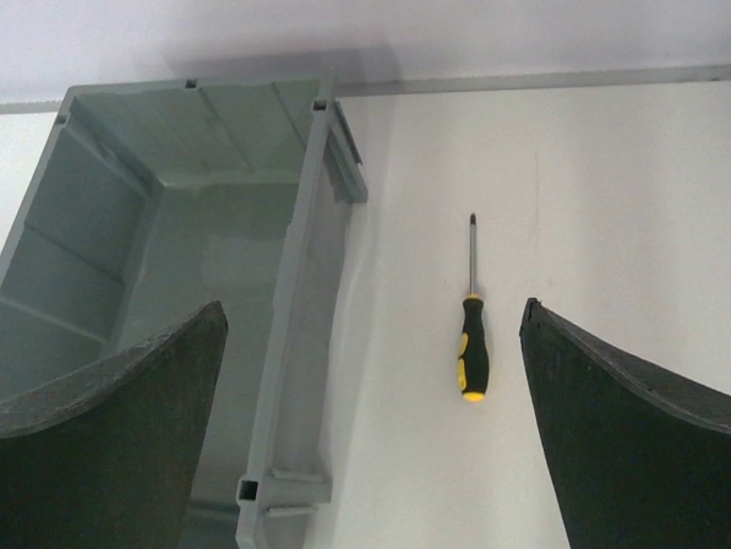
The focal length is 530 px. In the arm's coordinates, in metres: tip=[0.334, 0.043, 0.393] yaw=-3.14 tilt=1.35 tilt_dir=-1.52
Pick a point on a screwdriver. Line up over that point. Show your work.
Screwdriver: pixel (472, 364)
Where the gripper would land: (457, 449)
Error right in the picture: about 0.020 m
Error up in the picture: about 0.072 m
Picture right, in the arm's axes = (cos(yaw), sin(yaw)) = (cos(-3.14), sin(-3.14)) = (-1.000, -0.002)
Picture up, in the arm's axes = (-sin(yaw), cos(yaw)) = (0.002, -1.000)
Move = error right * picture right + error up * picture up = 0.020 * (-1.000, -0.002) + 0.072 * (0.002, -1.000) = (-0.020, -0.072) m
New position = tip + move = (0.334, 0.043) + (-0.020, -0.072) = (0.314, -0.029) m
Distance to move = sqrt((-0.020)^2 + (-0.072)^2) = 0.075 m
Already lined up (within 0.02 m)? 0.075 >= 0.02, so no
